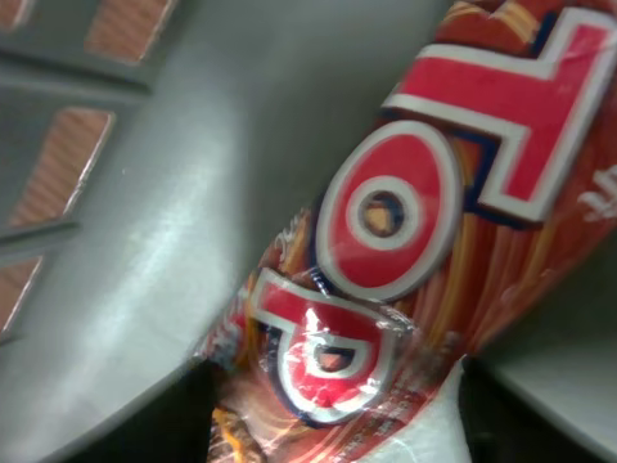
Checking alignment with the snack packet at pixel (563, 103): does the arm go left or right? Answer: right
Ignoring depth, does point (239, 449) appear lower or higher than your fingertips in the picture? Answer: lower
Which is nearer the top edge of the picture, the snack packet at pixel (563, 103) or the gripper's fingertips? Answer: the snack packet at pixel (563, 103)
